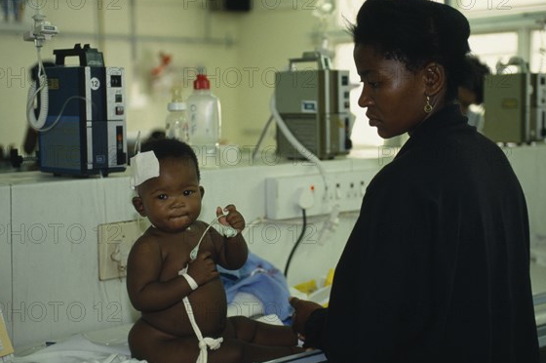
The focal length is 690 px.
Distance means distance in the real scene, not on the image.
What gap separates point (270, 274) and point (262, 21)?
439cm

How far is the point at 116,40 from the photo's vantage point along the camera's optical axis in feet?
16.7

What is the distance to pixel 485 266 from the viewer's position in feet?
3.44

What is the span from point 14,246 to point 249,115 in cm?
441

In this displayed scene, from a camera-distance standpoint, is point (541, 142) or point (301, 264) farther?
point (541, 142)

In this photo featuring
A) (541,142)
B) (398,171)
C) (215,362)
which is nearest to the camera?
(398,171)

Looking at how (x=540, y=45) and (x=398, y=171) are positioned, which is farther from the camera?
(x=540, y=45)

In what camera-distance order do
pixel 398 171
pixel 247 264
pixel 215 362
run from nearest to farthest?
pixel 398 171 → pixel 215 362 → pixel 247 264

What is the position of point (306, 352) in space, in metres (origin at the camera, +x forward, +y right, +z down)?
(1.32, 0.06, 0.33)

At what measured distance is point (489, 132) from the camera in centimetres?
251

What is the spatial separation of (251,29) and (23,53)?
7.03 ft

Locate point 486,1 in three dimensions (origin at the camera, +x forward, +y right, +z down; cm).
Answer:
(301, 94, -79)

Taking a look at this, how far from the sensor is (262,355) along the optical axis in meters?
1.33

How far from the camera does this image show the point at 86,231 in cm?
149

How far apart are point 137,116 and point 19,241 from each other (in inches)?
156

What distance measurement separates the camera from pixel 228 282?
160 centimetres

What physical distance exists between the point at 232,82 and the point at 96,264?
454 cm

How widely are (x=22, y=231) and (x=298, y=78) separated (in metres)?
0.95

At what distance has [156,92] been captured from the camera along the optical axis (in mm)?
5363

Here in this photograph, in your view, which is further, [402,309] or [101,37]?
[101,37]

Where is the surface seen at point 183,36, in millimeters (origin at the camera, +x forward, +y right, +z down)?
(5588, -726, -1178)

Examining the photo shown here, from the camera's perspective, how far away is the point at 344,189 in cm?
194

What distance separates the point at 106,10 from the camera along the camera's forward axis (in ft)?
16.9
